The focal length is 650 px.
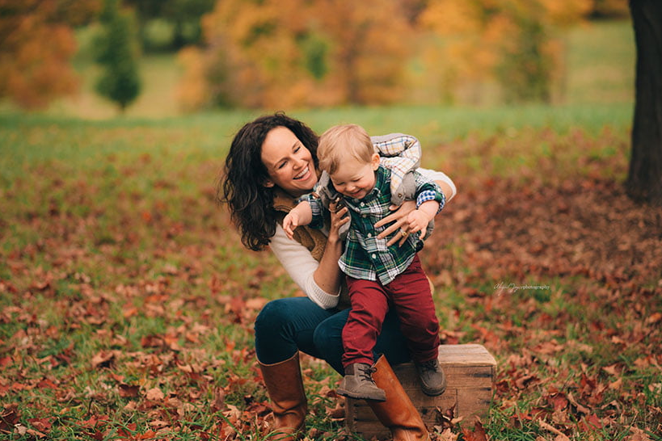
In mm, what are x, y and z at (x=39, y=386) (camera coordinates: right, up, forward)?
(-1653, -940, 3689)

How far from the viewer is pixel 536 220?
6264 mm

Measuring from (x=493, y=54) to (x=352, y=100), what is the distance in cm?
554

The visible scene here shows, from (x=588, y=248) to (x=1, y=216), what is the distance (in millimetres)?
5707

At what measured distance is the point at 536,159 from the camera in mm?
8148

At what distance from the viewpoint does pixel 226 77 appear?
2324 centimetres

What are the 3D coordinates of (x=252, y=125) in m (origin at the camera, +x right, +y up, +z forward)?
(-0.38, 0.46, 3.17)

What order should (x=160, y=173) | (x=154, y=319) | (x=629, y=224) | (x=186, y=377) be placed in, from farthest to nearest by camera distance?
(x=160, y=173)
(x=629, y=224)
(x=154, y=319)
(x=186, y=377)

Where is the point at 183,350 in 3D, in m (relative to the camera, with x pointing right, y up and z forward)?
(-0.94, -0.83, 4.15)

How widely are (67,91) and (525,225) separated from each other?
21.2 metres

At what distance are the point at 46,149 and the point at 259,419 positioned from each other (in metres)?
8.30

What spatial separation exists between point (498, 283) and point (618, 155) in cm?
375

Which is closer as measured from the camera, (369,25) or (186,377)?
(186,377)

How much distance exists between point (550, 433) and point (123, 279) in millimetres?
3590

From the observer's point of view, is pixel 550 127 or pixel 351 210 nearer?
pixel 351 210

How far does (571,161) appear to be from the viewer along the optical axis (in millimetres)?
7909

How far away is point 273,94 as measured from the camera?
945 inches

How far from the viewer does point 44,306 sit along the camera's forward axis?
188 inches

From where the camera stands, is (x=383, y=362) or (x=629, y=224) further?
(x=629, y=224)

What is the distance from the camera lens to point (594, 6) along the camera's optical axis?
3018cm

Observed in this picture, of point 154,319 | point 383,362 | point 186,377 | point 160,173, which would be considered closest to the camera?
point 383,362

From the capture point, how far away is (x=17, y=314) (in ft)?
15.3

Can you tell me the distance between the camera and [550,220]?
6236 mm
